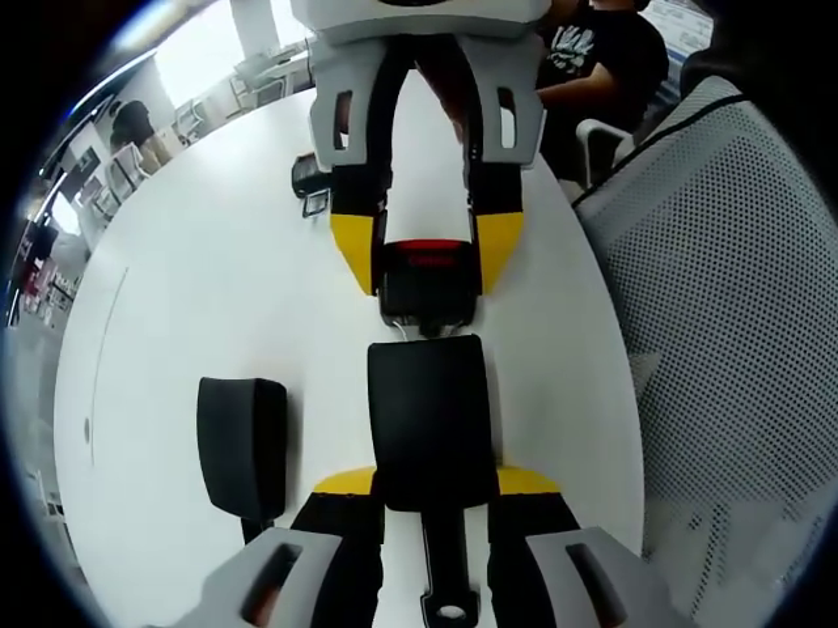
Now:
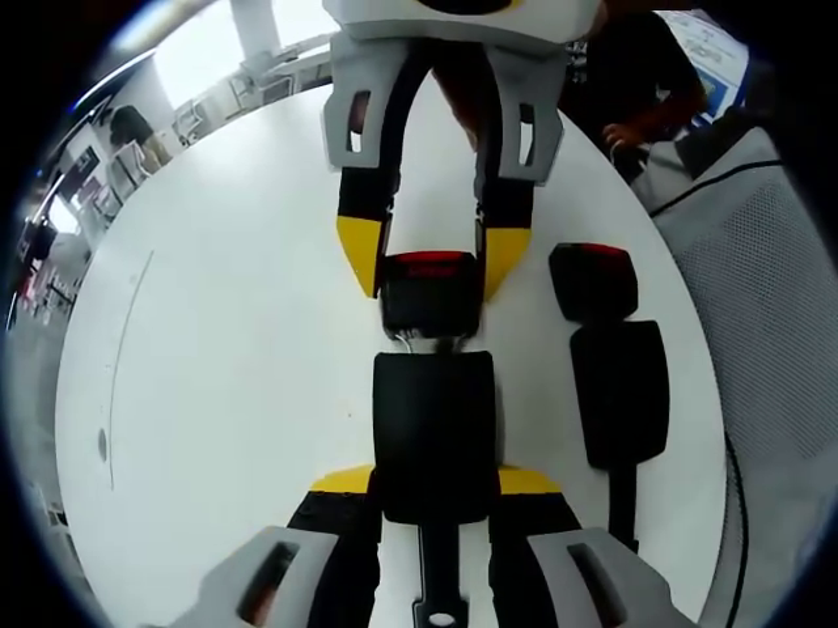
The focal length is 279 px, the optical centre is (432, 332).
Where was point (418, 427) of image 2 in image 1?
[215, 425]
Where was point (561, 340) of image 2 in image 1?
hidden
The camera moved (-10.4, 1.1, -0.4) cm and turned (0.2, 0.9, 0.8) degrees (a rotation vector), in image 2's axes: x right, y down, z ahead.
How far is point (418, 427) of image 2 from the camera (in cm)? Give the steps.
In image 1: (215, 425)
Lens distortion: too large to triangulate
Depth ≈ 10.5 cm
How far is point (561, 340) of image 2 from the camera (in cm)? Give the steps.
In image 1: hidden, so can't triangulate
Depth ≈ 14.8 cm
